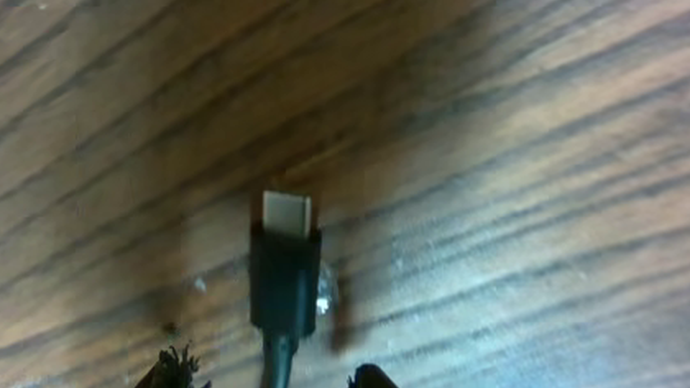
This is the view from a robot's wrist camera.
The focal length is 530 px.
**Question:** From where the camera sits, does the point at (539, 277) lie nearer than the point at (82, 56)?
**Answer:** no

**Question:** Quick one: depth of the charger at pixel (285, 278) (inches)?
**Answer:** Somewhere near 3.7 inches.

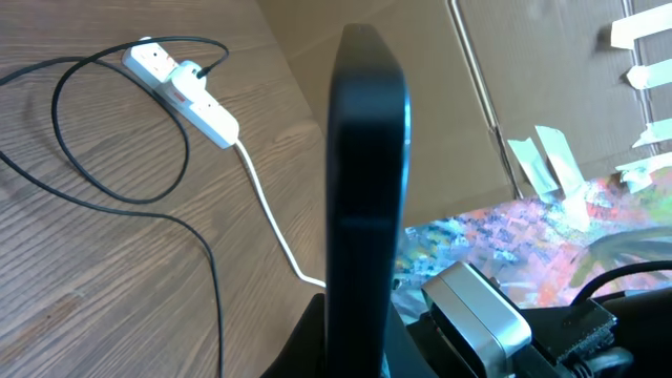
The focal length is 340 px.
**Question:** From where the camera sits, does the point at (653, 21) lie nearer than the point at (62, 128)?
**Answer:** no

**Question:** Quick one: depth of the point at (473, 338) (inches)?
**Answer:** Somewhere near 5.1 inches.

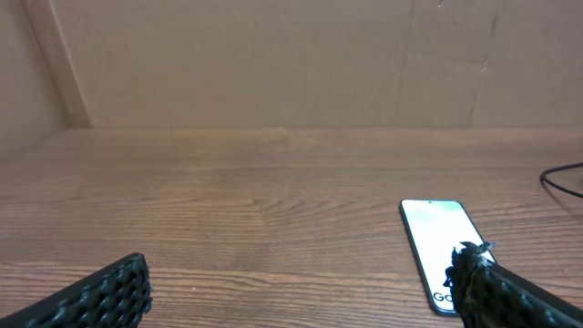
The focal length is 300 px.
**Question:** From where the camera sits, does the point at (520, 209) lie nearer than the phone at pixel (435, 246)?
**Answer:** no

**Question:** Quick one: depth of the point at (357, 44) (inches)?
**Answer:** Somewhere near 21.4 inches.

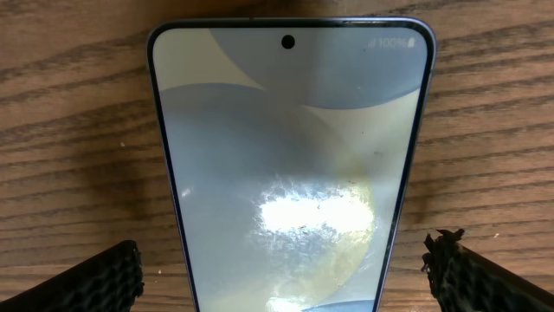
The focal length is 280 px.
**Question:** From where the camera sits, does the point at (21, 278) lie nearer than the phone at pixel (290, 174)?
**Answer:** no

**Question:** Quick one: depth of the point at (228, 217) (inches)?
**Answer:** Somewhere near 3.8 inches.

